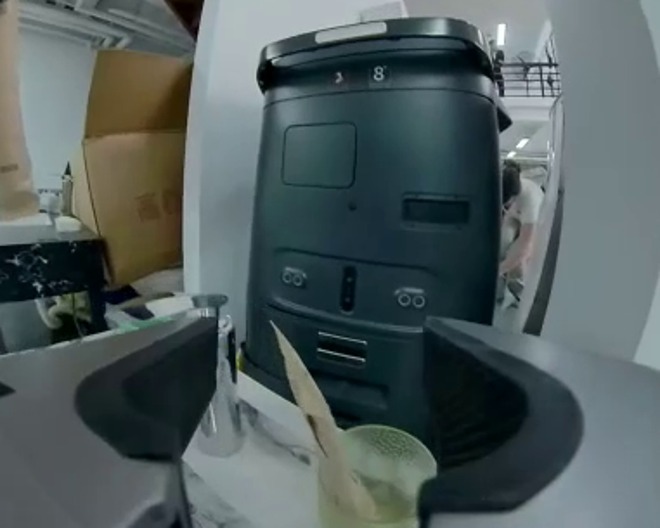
### Where along the depth axis is pixel (181,229), counting from the camera in millimetres? Leave out the unit.
822

### Depth reading at pixel (496,265) in millimetres? Leave out the unit.
473

### Estimate how far from the lens pixel (85,241) is. (in millimetres) Leave out the unit.
557

### what depth is pixel (387,317) at
(in millimetres) Leave out the unit.
496

